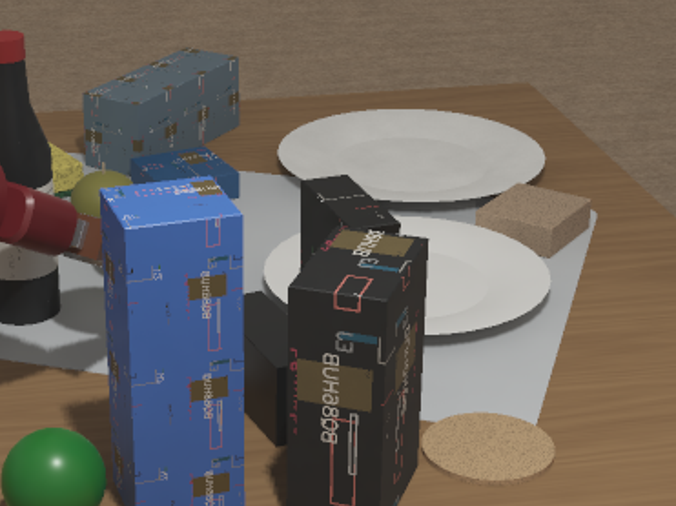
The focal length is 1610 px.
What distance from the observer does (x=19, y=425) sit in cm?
114.0

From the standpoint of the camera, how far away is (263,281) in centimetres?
137.0

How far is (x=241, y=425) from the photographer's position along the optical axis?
1.013 m

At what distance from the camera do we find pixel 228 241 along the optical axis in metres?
0.959

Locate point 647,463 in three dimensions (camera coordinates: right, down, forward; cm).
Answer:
(21.2, 14.4, 111.2)

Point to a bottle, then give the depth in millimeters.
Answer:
[24, 161], 1231 millimeters

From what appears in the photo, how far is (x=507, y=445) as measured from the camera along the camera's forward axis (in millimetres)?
1121

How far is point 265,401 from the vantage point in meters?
1.122

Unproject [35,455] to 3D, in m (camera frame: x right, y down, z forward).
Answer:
(-0.187, 0.126, 0.985)

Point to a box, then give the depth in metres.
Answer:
[354, 381], 0.974 metres

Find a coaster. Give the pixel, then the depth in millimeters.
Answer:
(487, 448), 1116 millimeters

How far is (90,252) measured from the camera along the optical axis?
1.098 m

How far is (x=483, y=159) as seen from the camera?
163.7cm
